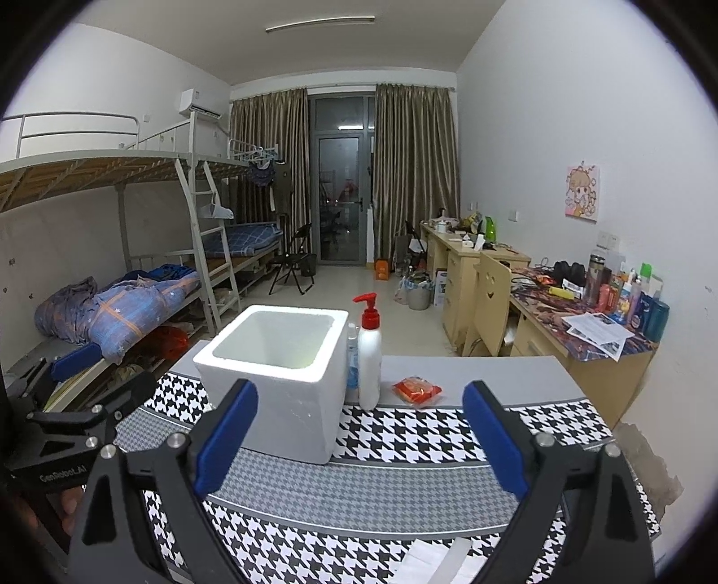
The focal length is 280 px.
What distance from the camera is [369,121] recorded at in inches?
128.52

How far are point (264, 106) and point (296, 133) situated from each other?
2.415 ft

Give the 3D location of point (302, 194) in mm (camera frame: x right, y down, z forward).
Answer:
(-785, -1556, 3565)

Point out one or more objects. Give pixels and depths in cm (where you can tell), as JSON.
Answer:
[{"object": "smaller clear bottle", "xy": [352, 364]}, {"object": "small red packet", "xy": [416, 390], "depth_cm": 45.7}, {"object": "foam box", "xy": [278, 382], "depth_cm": 28.0}]

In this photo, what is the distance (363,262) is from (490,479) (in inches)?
152.46

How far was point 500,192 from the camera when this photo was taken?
2.135 metres

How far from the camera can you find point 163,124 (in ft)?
6.393

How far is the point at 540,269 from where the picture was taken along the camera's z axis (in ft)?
4.253

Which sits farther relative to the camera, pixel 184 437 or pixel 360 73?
pixel 360 73

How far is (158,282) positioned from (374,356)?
1.864 m

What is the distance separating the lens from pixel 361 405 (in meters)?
0.445

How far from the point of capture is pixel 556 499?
43 mm

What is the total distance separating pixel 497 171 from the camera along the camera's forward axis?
2.130m

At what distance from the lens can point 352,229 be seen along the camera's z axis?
390.5 centimetres

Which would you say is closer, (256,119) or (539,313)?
(539,313)

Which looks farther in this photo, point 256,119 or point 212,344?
point 256,119

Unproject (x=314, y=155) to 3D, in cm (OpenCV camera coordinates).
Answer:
(-64.1, -215.4, 349.7)

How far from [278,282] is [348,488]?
3.275 metres
